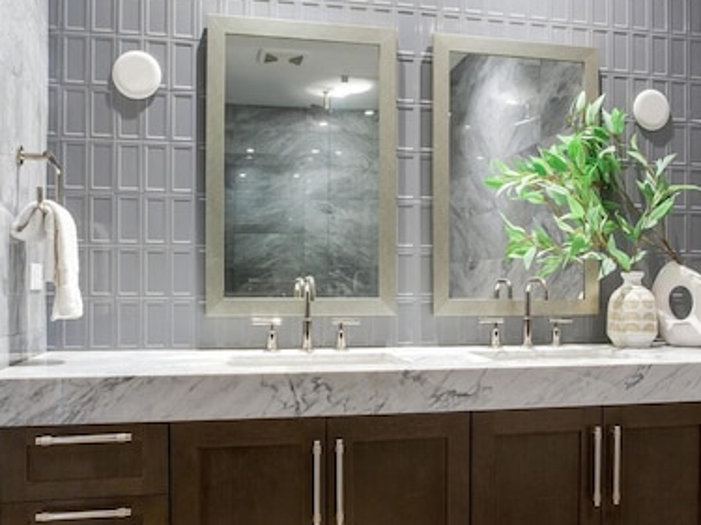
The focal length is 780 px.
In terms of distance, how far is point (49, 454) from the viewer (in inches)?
75.4

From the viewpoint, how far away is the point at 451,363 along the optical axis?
7.10 feet

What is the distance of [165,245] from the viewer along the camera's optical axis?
8.52 ft

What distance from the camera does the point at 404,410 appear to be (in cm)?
203

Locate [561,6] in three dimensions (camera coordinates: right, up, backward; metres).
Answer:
(0.79, 0.95, -2.85)

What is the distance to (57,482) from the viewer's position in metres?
1.92

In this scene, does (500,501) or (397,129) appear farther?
(397,129)

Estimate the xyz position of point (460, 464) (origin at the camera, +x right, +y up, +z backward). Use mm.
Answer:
(295, -537, -2067)

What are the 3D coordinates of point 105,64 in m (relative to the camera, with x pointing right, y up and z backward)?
(-0.78, 0.63, -2.59)

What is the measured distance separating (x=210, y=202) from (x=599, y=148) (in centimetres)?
138

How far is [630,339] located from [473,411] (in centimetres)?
87

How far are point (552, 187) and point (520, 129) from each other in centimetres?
25

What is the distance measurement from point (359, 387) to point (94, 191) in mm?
1139

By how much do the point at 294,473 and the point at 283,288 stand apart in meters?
0.78

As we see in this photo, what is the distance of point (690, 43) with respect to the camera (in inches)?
116

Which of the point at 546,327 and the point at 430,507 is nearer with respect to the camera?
the point at 430,507

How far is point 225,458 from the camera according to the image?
6.49 ft

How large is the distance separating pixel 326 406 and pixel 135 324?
0.86 m

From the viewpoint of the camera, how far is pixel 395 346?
2708 mm

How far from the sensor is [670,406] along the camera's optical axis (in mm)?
2171

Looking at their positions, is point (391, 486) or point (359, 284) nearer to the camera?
point (391, 486)
